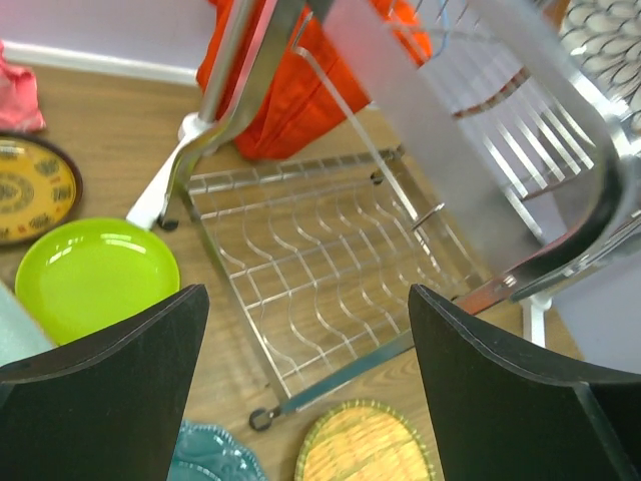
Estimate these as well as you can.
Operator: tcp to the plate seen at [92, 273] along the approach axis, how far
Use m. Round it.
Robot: around 0.16 m
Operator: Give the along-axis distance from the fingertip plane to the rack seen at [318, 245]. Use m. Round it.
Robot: around 0.29 m
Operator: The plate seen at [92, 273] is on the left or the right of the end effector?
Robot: left
